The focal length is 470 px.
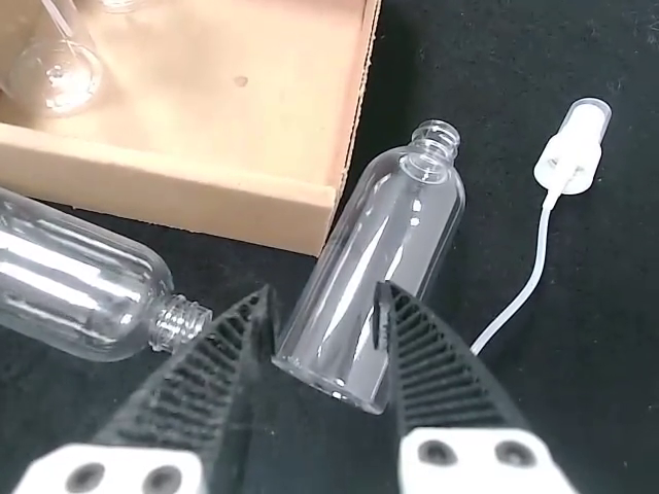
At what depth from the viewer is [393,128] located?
8.44 inches

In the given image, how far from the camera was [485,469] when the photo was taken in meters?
0.075

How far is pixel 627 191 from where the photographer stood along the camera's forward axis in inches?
8.24

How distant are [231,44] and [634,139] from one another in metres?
0.195

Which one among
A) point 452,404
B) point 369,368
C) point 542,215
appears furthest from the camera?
point 542,215

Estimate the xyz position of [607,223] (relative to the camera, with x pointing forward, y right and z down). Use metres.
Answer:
(0.203, 0.123, -0.008)

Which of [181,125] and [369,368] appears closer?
[369,368]

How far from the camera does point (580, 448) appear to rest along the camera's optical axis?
0.171 meters

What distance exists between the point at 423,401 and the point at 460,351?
0.059 feet

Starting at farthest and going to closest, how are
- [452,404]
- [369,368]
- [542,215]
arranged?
1. [542,215]
2. [369,368]
3. [452,404]

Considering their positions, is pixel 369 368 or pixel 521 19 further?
pixel 521 19

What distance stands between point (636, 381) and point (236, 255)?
0.538 feet

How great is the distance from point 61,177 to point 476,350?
0.164 meters

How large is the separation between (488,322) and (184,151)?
145 millimetres

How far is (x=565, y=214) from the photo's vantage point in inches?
8.01

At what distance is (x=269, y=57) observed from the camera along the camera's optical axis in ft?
0.726

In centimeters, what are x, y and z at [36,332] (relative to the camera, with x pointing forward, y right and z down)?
(15.8, -9.7, 3.0)

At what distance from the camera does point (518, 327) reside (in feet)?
0.609

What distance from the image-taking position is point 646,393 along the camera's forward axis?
179 millimetres

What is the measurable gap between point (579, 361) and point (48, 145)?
0.204m

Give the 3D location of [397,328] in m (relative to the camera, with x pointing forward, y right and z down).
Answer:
(0.118, 0.019, 0.022)

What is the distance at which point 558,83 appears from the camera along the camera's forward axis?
22.7 cm

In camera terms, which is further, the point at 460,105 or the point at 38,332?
the point at 460,105
